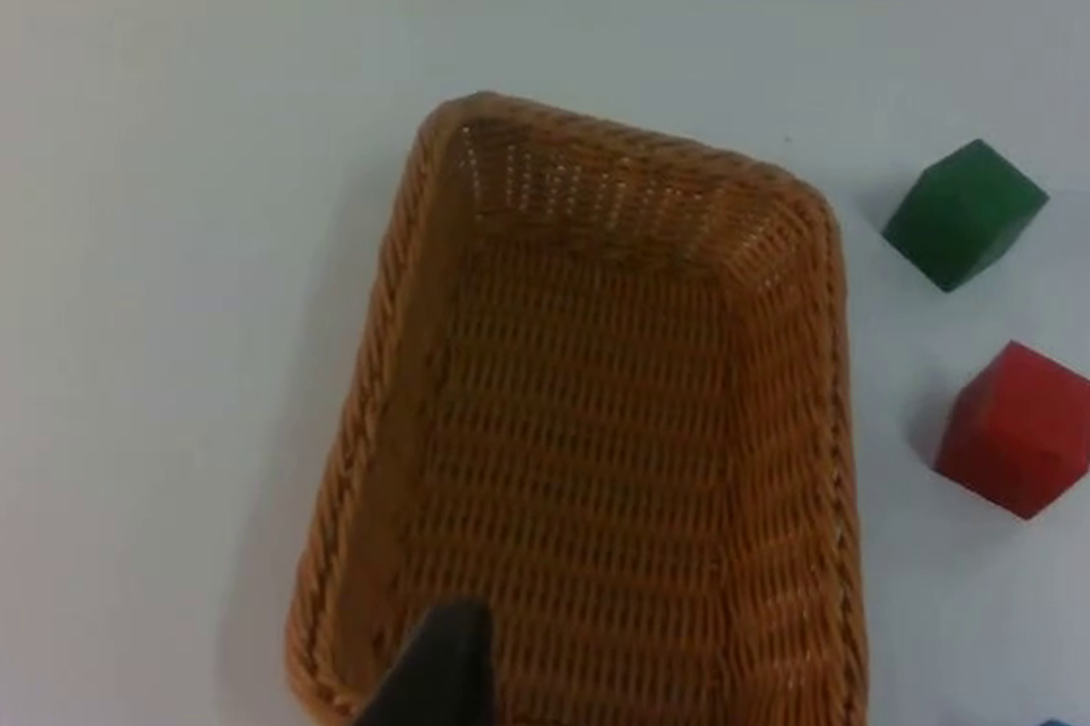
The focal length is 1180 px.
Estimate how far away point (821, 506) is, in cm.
45.5
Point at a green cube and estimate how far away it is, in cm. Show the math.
Location: (965, 215)
Opposite edges: (917, 268), (1007, 161)
Apparent span = √((1007 - 917)² + (268 - 161)²) = 140 px
Physical span ≈ 6.9 cm
Distance = focal length · physical span / apparent span = 1180 · 6.9 / 140 = 58.2 cm
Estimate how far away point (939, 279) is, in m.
0.619
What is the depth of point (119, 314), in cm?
50.3
